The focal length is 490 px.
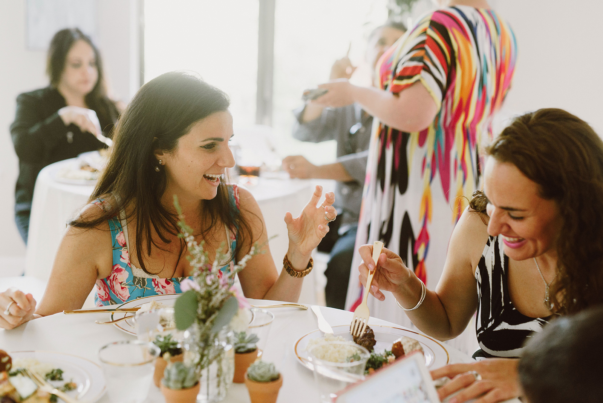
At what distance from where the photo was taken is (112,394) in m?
0.72

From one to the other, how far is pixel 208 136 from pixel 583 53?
2.76 meters

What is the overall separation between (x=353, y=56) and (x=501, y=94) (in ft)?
9.60

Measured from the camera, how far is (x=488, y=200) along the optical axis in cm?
102

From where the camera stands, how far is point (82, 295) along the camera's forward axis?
1.27 m

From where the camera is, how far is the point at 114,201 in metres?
1.37

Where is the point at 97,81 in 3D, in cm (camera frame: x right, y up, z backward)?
(-145, 85, -345)

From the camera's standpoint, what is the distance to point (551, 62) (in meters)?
3.23

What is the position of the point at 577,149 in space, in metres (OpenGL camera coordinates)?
(0.53, 0.10, -0.93)

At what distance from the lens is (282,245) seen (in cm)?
224

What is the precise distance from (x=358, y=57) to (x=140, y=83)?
1945 millimetres

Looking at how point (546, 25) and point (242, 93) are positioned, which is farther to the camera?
point (242, 93)

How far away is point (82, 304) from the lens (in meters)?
1.26

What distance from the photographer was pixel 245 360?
2.69 feet

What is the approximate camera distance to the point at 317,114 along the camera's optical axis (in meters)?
3.10

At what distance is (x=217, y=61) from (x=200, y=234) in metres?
3.52

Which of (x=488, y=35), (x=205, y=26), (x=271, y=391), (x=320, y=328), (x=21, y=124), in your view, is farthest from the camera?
(x=205, y=26)

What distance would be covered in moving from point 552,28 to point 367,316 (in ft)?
9.75

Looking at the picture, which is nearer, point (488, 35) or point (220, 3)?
point (488, 35)

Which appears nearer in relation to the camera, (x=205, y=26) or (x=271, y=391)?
(x=271, y=391)

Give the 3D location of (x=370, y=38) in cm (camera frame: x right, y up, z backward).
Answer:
(42, 100, -297)

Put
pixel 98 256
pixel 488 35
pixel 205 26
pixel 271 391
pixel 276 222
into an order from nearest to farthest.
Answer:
pixel 271 391
pixel 98 256
pixel 488 35
pixel 276 222
pixel 205 26

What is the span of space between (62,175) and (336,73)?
1.42 metres
